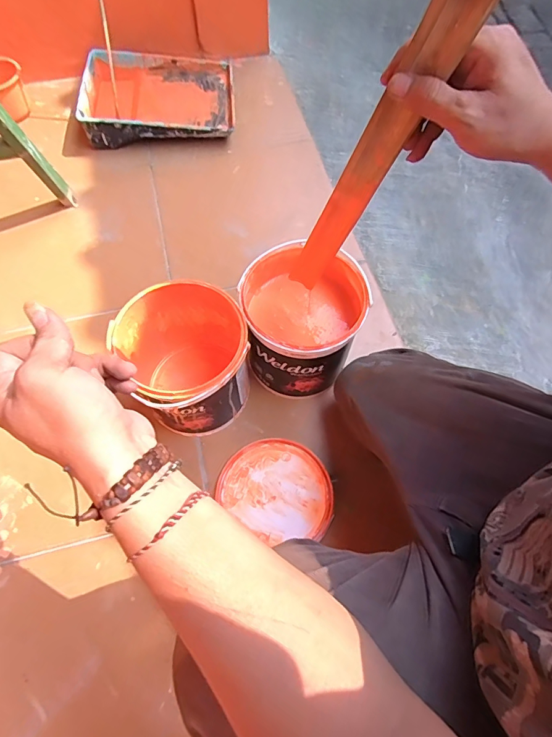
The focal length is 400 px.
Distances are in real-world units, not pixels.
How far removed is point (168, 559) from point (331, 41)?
1.566 metres

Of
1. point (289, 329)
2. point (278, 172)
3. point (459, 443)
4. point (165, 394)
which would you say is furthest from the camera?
point (278, 172)

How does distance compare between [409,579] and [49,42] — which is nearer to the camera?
[409,579]

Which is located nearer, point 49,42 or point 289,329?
point 289,329

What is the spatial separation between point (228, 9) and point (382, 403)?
1175mm

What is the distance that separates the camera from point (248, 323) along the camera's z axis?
555mm

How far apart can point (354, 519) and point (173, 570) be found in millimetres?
449

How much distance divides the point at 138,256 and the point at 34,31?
72.5 centimetres

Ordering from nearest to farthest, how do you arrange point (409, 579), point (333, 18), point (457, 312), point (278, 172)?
point (409, 579) → point (457, 312) → point (278, 172) → point (333, 18)

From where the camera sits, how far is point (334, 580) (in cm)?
30.4

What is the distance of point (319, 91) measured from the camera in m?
1.117

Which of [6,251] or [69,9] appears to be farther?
[69,9]

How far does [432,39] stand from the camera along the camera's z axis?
0.270 metres

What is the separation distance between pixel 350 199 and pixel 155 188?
26.10 inches

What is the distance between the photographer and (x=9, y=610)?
557 mm

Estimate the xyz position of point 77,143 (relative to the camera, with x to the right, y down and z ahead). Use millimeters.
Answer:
(-489, -554, 995)

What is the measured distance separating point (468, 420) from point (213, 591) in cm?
36.8

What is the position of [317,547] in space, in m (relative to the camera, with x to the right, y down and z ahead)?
(0.036, 0.154, 0.349)

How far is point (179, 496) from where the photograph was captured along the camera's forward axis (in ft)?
0.764

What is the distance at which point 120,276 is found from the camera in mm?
835

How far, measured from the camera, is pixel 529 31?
1635 millimetres

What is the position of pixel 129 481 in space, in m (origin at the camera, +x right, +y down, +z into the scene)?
(-0.077, 0.059, 0.213)

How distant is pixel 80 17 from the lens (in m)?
1.040
